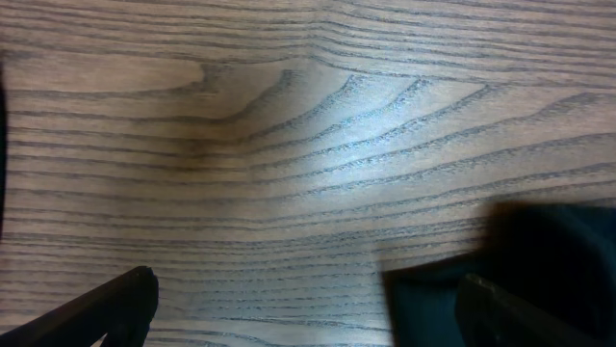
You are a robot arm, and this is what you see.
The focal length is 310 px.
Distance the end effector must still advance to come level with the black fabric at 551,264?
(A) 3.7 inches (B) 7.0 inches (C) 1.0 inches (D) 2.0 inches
(D) 2.0 inches
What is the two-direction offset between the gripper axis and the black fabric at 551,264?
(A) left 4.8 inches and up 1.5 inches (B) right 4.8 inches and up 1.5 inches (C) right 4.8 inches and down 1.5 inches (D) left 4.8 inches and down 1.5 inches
(C) right 4.8 inches and down 1.5 inches
